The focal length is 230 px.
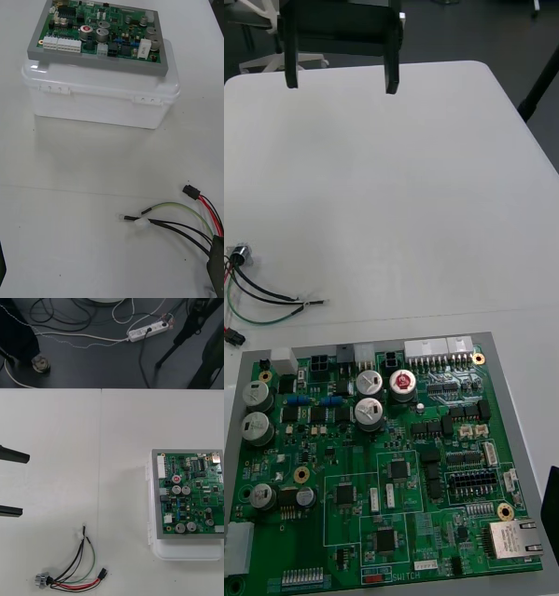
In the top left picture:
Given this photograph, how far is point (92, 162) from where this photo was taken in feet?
1.29

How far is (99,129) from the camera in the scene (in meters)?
0.43

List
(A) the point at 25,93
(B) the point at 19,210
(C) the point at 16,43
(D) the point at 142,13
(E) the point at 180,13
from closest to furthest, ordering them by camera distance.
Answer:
(B) the point at 19,210 < (D) the point at 142,13 < (A) the point at 25,93 < (C) the point at 16,43 < (E) the point at 180,13

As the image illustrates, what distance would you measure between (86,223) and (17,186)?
11.8 centimetres

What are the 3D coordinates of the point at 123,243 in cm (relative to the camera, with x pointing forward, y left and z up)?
(33.4, -1.6, -13.2)

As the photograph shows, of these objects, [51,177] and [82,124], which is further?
[82,124]

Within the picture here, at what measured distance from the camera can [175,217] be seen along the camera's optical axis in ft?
1.19

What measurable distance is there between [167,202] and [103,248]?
0.400 feet

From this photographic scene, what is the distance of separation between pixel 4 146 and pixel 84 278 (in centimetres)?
24.0

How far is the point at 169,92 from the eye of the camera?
0.36 meters

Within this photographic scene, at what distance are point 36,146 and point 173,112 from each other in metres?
0.28

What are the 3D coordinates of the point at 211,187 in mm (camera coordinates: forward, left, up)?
(401, -170, -66)

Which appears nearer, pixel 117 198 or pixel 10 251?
pixel 10 251

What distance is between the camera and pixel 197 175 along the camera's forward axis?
0.41m

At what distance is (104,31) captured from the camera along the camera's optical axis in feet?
1.07

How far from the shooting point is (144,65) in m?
0.32

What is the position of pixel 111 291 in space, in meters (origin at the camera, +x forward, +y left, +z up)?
(0.301, 0.001, -0.181)

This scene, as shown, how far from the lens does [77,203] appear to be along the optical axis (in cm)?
35.4

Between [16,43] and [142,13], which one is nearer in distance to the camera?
[142,13]

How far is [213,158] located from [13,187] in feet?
1.14

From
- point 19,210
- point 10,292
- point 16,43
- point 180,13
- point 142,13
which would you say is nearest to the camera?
point 10,292

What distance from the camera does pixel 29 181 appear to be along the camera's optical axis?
36.1 centimetres

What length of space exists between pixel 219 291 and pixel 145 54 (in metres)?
0.29
